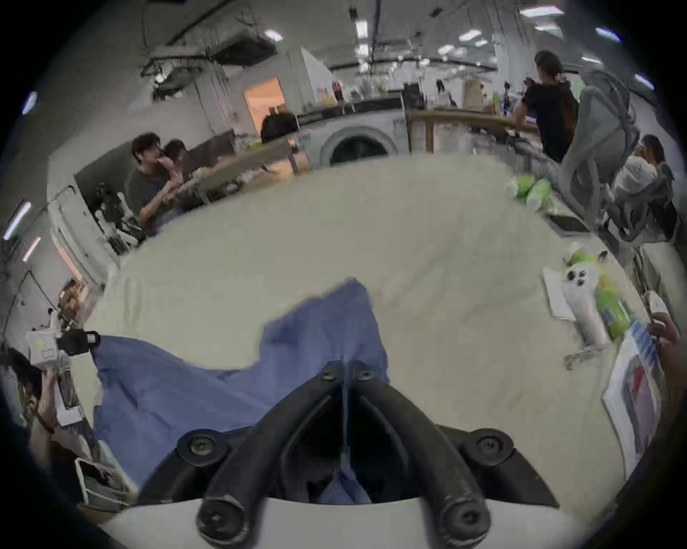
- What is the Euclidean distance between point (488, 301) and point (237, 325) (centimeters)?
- ~34.9 centimeters.
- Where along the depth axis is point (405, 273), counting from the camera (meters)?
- ~0.275 meters.
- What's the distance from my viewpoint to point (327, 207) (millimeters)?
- ~484 millimeters.
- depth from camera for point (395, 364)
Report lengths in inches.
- ~7.5 inches.
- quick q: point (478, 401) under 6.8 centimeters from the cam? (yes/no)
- No.
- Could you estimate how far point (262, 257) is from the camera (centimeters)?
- ~38.8 centimeters.
